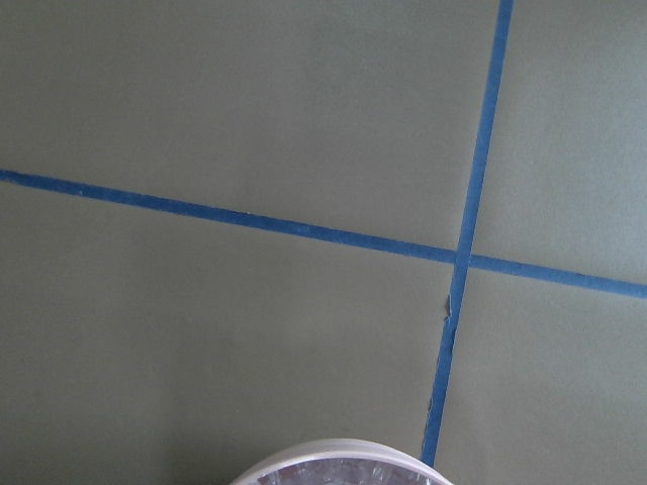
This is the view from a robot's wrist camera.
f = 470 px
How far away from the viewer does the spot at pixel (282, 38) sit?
Roughly 35.5 cm
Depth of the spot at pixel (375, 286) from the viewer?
Roughly 34.7 cm
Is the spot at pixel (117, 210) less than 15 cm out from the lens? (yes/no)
No
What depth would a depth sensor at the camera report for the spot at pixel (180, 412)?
Roughly 34.3 cm
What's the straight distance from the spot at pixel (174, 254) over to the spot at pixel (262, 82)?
Roughly 14.5 cm
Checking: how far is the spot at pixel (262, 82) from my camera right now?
Roughly 35.4 cm
